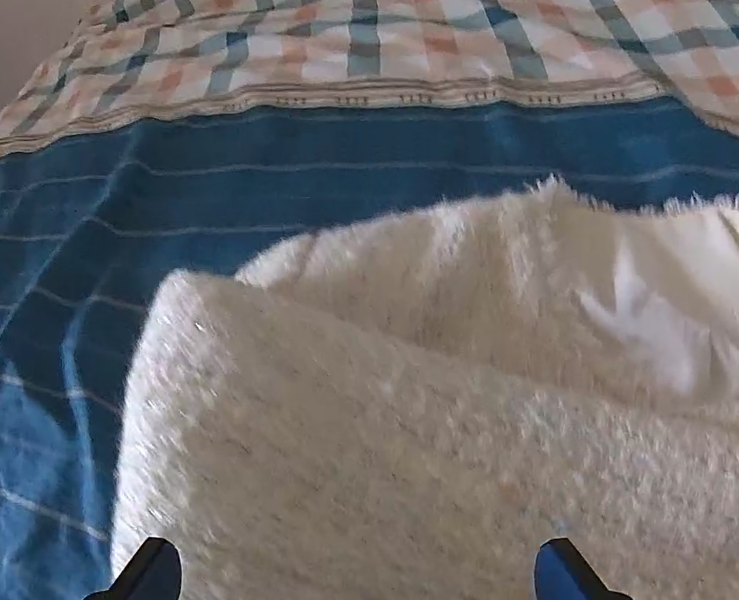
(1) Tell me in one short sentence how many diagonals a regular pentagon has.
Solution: A regular pentagon has five diagonals.
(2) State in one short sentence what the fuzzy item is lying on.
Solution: The fuzzy item is lying on a blue striped cloth.
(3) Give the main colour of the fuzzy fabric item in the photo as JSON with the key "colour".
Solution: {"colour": "cream"}
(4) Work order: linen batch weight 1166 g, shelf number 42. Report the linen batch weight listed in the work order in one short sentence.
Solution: The linen batch weight is 1166 g.
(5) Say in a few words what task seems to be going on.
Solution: Handling or folding fabric
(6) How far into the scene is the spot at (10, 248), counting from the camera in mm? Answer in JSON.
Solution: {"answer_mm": 318}
